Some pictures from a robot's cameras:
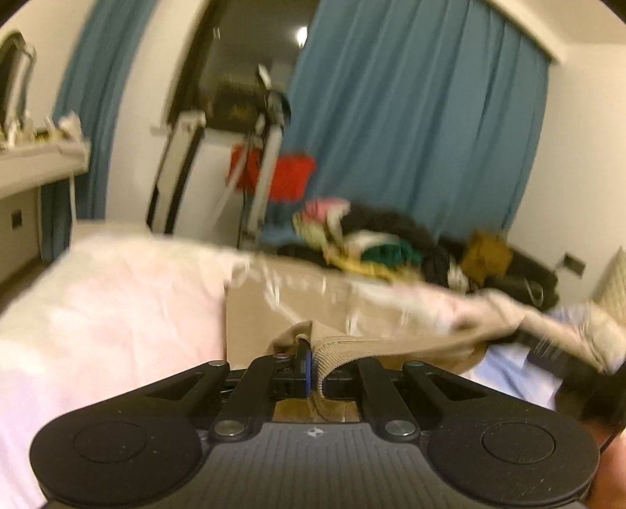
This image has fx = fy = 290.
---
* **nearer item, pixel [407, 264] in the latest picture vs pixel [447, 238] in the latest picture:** pixel [407, 264] in the latest picture
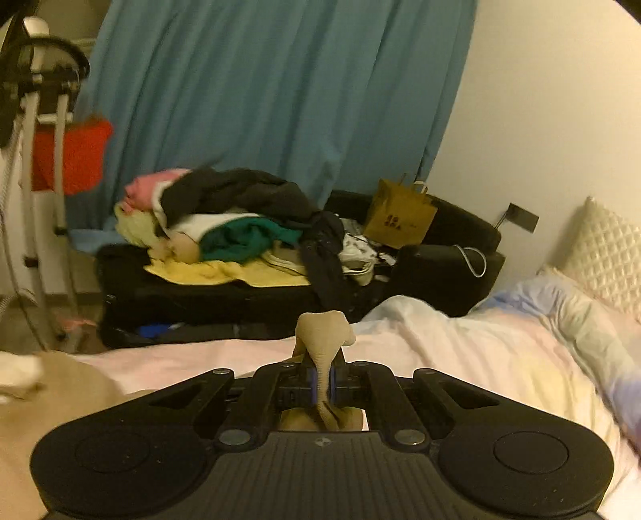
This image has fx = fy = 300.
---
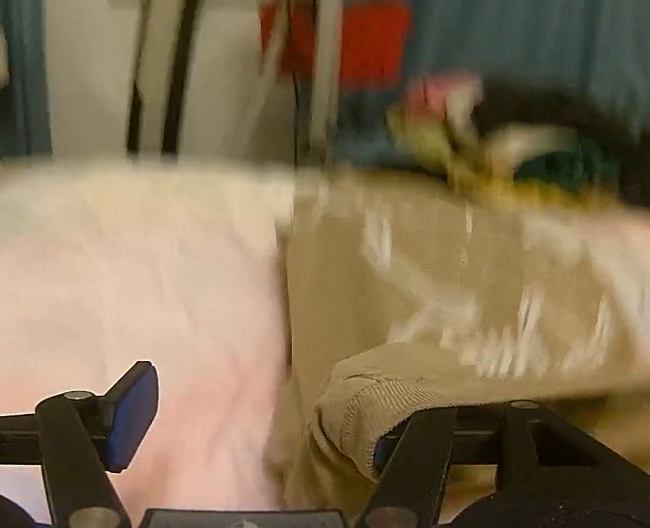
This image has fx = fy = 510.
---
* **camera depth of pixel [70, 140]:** 1.6 meters
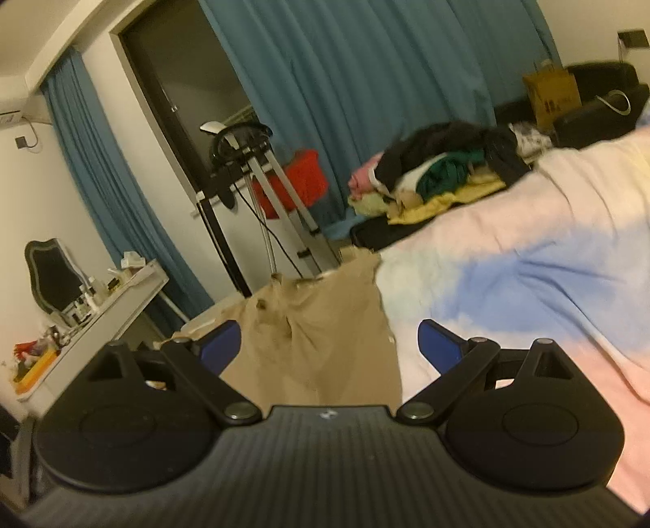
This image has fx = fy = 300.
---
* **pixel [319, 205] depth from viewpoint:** 1.5 meters
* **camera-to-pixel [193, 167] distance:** 1.7 meters
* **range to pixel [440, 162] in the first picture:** 1.5 meters
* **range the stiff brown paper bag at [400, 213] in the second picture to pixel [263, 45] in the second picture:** 0.9 meters
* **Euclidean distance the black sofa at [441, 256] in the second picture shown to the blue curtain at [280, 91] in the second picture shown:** 0.9 meters
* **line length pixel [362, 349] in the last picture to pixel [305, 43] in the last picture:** 1.4 meters
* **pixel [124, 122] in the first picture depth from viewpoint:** 1.3 meters
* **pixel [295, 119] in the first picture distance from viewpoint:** 1.3 meters
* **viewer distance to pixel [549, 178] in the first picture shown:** 1.4 meters
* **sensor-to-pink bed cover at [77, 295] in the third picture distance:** 0.3 meters
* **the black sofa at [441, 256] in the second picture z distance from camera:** 0.9 meters
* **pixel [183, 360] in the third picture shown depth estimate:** 0.3 meters
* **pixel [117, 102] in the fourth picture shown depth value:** 1.4 meters
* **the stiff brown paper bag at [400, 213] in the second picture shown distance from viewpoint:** 1.3 meters
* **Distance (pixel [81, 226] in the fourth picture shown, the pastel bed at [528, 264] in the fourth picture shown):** 2.3 meters
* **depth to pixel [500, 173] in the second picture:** 1.2 meters
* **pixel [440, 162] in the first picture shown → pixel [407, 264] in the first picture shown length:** 0.7 meters
